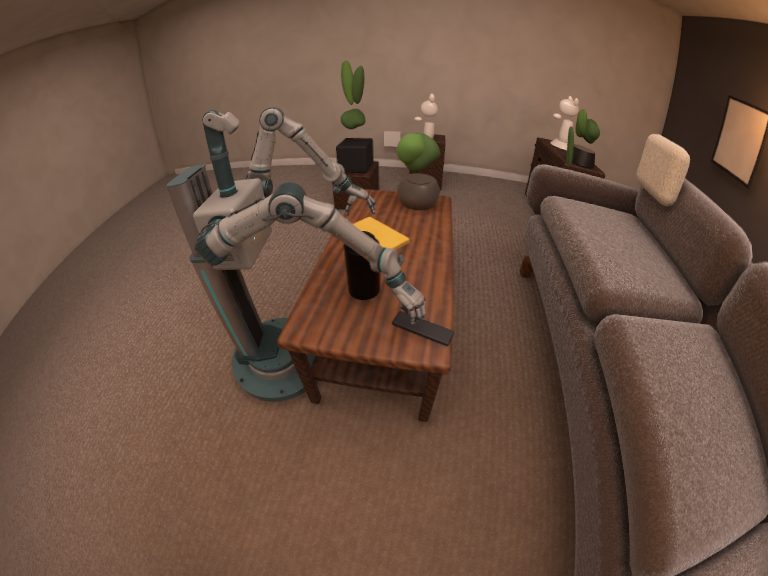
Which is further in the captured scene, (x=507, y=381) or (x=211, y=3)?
(x=211, y=3)

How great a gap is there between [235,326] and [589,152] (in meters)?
2.827

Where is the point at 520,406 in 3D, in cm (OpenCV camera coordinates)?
(69.4, 60.2, 135.6)

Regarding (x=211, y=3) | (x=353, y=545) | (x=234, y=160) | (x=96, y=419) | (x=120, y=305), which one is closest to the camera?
(x=353, y=545)

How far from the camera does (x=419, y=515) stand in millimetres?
999

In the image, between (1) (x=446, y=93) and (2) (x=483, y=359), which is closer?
(2) (x=483, y=359)

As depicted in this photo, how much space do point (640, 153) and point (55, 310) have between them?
716.8 cm

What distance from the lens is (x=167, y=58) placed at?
279.6 cm

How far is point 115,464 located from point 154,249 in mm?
2167

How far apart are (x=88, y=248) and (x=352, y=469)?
4174 millimetres

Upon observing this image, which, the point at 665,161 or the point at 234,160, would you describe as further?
the point at 234,160

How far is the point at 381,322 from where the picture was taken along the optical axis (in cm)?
109.5

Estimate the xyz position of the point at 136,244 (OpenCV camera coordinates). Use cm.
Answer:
(-272.6, -47.9, 254.3)

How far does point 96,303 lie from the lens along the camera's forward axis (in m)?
1.872

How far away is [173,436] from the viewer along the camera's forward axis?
3.875 ft

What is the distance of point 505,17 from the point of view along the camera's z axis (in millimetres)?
2189

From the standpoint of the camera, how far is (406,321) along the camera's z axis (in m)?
1.074

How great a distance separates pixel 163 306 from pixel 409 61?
11.380 ft

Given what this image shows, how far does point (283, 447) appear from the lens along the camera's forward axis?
3.992ft

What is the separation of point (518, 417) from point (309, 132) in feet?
12.735

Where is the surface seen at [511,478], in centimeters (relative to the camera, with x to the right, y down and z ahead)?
(56.9, 85.1, 108.8)

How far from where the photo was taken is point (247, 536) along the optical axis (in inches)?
34.76

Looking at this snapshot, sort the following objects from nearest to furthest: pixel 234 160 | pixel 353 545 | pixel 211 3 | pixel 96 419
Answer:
pixel 353 545
pixel 96 419
pixel 211 3
pixel 234 160
